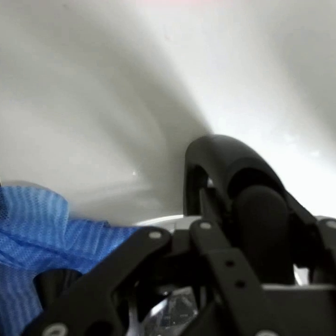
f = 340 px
Input: Is the camera more than 9 centimetres away from the black handle at (227, 149)? Reply YES or NO.
Output: YES
Input: What distance is the surface at (287, 223) from the camera at?
Output: Around 13.7 centimetres
Input: For this image, determine the depth of the surface at (25, 74).
Output: Around 21.0 centimetres
Input: Determine whether the crumpled blue cloth at (26, 238) is positioned at a distance of less than 12 centimetres from the camera. Reply YES or NO.
Output: NO
Input: What's the camera's distance to the surface at (7, 22)?
Output: Around 19.7 centimetres
Input: How far is the surface at (318, 313) from me, looking through this camera?
Output: Around 8.5 centimetres
Input: what is distance of the surface at (83, 142) to the camera
Output: Around 23.1 centimetres
